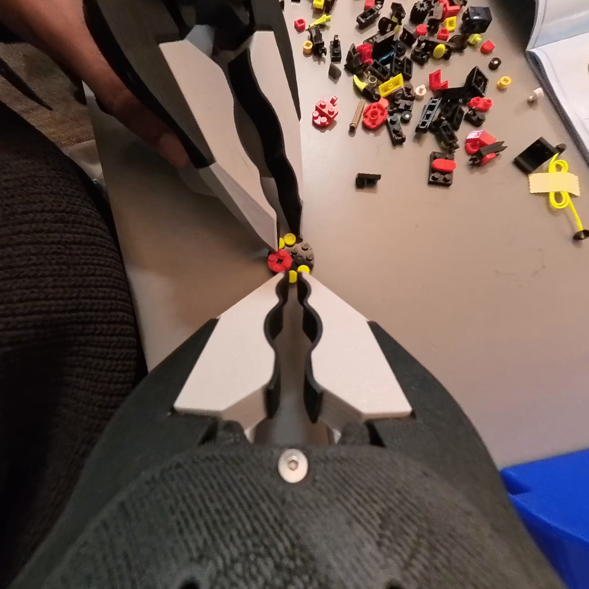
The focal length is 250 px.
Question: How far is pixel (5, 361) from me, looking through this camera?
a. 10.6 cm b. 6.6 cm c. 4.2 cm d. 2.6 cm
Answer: a.

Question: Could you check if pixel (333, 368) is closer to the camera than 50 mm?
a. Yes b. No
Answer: b.

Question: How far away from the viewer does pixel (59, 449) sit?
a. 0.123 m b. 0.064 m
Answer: a.

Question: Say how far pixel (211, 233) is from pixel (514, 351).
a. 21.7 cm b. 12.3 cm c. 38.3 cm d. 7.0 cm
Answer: a.

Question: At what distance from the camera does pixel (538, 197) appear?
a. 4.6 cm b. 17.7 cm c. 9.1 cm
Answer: b.

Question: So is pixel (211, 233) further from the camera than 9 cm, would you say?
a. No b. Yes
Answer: b.

